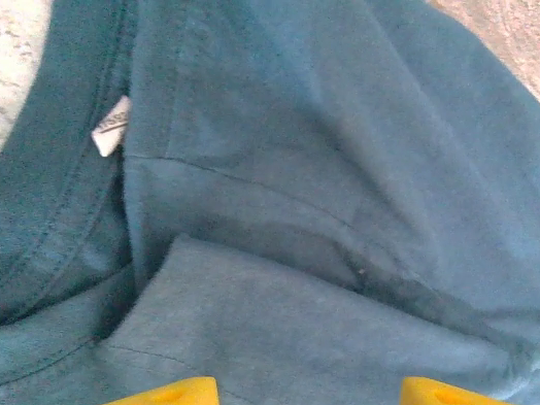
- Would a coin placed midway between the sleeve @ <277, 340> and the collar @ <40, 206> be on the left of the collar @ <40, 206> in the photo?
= no
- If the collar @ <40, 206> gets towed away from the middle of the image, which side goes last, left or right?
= right
